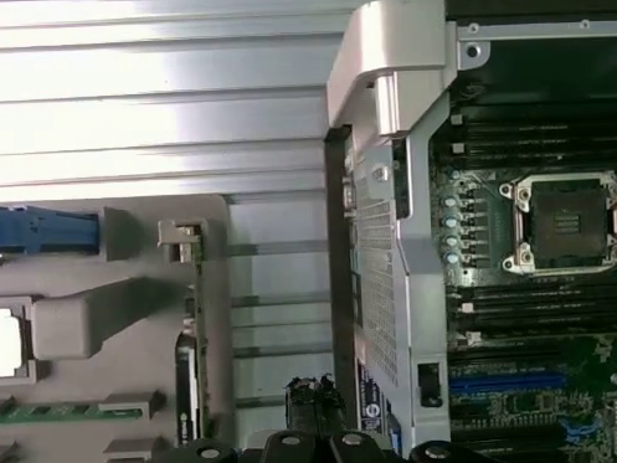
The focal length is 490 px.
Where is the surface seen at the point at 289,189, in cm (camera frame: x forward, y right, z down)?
(37.7, -1.4, -3.2)

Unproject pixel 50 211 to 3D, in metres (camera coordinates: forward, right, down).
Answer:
(0.264, -0.142, -0.011)

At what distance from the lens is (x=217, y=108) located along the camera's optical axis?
1.227ft

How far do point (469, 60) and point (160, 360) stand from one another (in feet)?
0.952

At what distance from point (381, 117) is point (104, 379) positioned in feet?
0.930

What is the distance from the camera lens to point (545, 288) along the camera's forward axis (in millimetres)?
370

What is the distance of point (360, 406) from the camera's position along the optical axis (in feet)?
1.186

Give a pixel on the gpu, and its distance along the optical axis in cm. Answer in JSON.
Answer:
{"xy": [189, 380], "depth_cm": 29.1}

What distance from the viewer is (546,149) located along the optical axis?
0.371 m

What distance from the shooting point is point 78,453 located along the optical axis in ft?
1.165

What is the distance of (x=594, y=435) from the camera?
1.218 feet

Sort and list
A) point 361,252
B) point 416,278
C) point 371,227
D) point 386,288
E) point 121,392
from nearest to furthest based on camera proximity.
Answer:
point 416,278 < point 386,288 < point 371,227 < point 361,252 < point 121,392

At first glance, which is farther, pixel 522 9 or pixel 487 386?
pixel 487 386

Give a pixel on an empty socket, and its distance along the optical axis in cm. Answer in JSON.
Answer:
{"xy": [565, 220], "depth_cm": 37.1}

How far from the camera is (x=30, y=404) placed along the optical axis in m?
0.353

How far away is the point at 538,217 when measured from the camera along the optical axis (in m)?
0.369

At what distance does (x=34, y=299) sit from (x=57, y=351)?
0.155 metres

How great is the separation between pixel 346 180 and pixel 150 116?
6.19 inches

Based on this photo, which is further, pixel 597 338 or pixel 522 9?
pixel 597 338
